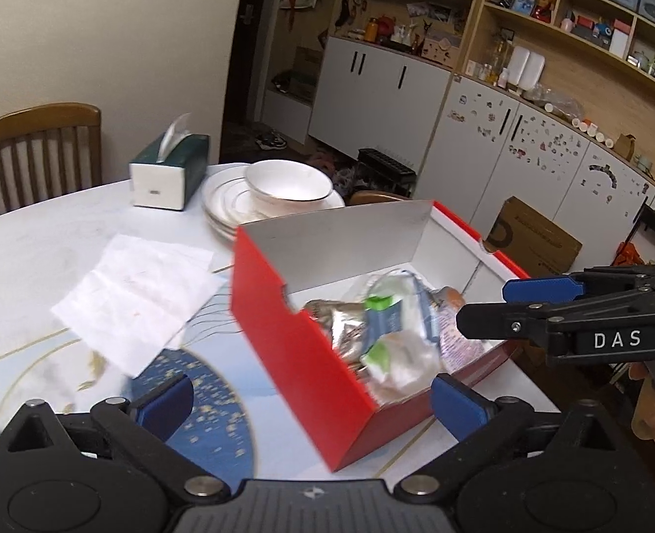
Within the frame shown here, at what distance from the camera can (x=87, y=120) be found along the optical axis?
843 mm

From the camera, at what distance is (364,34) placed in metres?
2.232

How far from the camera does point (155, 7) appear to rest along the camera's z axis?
0.862m

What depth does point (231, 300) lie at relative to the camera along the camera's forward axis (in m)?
0.377

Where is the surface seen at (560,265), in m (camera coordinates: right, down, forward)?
(1.115, -0.024, 1.518)

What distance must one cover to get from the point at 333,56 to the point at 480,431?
2.663 metres

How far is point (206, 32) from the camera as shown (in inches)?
40.87

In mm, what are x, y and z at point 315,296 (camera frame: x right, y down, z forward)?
(-14, 35, 435)

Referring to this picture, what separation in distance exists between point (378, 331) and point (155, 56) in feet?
3.813

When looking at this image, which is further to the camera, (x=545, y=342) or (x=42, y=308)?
(x=42, y=308)

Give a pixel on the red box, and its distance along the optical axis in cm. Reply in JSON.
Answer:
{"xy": [312, 355], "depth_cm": 25.8}

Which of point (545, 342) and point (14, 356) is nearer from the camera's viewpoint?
point (545, 342)

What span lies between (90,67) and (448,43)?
1.895 metres

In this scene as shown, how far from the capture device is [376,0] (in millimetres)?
2192

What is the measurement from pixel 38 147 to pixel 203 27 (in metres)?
0.669

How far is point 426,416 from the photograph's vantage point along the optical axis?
1.010 feet

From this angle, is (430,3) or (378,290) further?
(430,3)

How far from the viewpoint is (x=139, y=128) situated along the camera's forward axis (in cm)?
109.3
